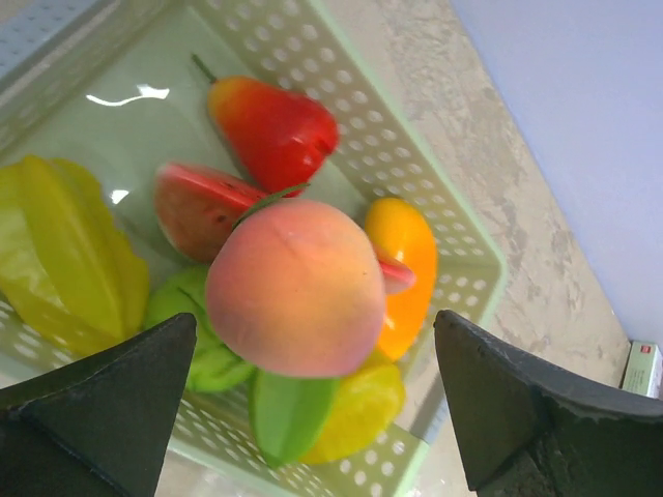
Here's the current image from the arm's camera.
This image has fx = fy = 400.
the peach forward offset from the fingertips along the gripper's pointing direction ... 0.9 centimeters.
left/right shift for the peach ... Left by 0.7 centimeters.
